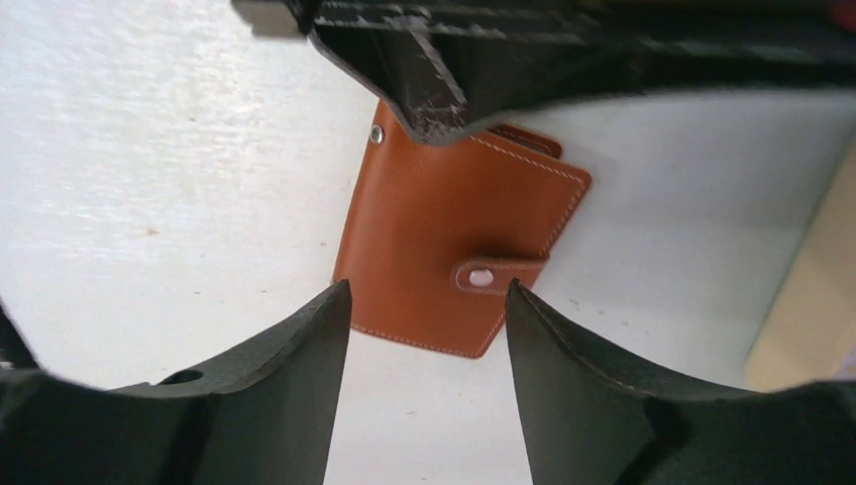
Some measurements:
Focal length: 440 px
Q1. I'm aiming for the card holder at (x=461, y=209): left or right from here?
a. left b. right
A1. b. right

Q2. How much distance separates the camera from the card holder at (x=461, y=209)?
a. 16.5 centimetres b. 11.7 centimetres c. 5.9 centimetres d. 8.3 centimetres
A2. a. 16.5 centimetres

